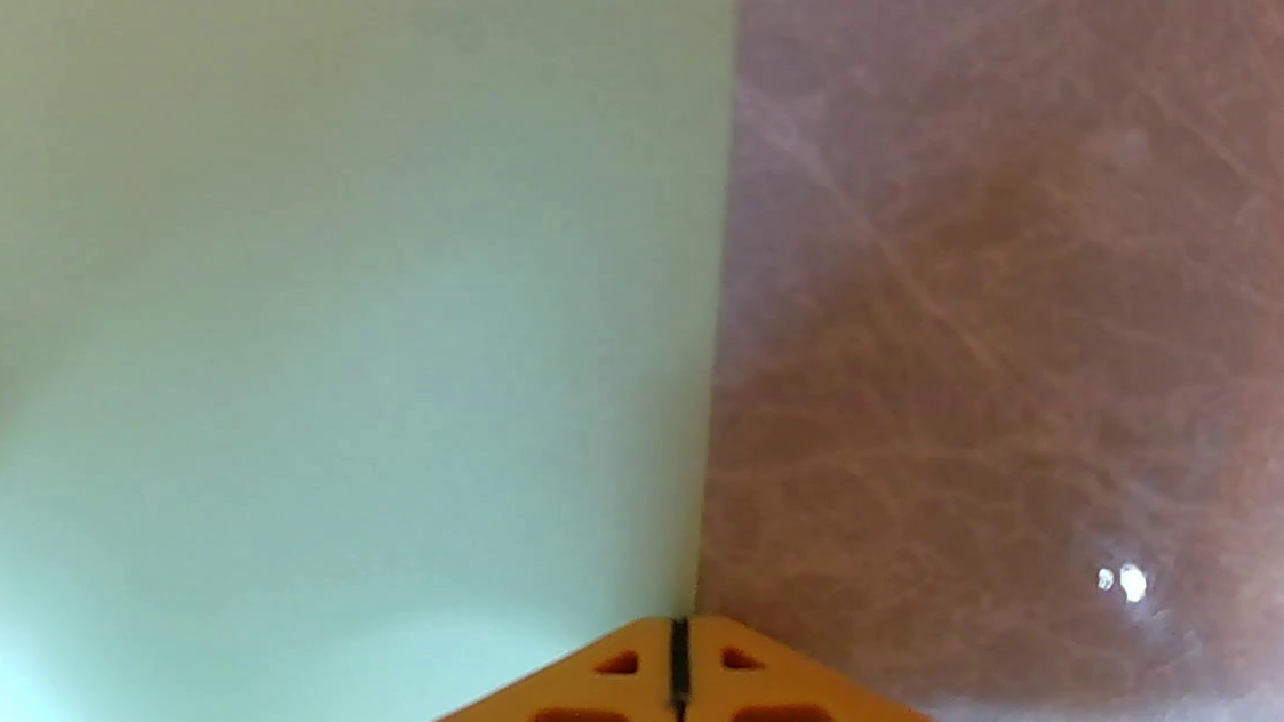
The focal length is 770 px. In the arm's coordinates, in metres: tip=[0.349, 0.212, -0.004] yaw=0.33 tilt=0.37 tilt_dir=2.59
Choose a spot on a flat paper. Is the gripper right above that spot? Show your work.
Flat paper: pixel (320, 303)
Going straight down, the gripper lands at: (687, 618)
Offset right in the image ≈ -0.053 m
Offset up in the image ≈ 0.038 m
Image right, in the arm's axes = (cos(yaw), sin(yaw)) = (cos(0.33), sin(0.33)) = (0.946, 0.324)
Image up, in the arm's axes = (-sin(yaw), cos(yaw)) = (-0.324, 0.946)
Move = offset right · image right + offset up · image up = -0.053 · (0.946, 0.324) + 0.038 · (-0.324, 0.946) = (-0.062, 0.019) m
New position = tip + move = (0.349, 0.212) + (-0.062, 0.019) = (0.287, 0.231) m
Length of the move = √((-0.062)² + 0.019²) = 0.065 m
Lined up (within 0.02 m)? 0.065 ≥ 0.02, so no
